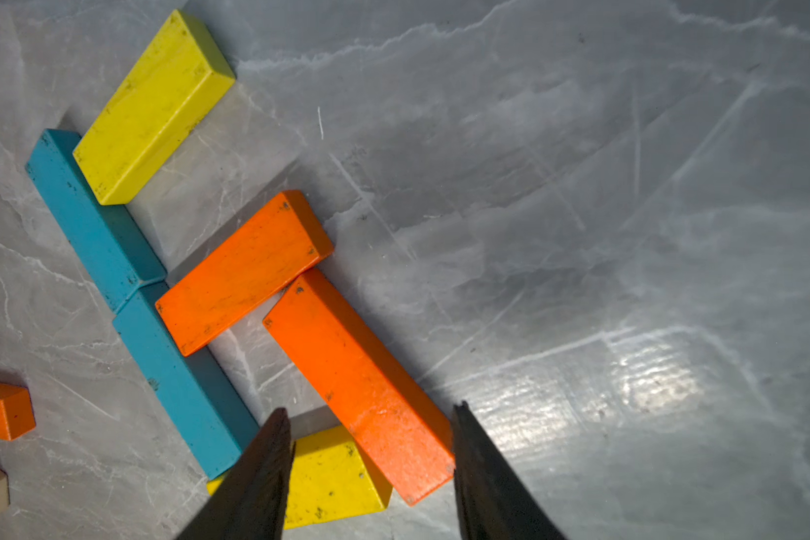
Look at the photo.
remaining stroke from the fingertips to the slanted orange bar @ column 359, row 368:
3.2 cm
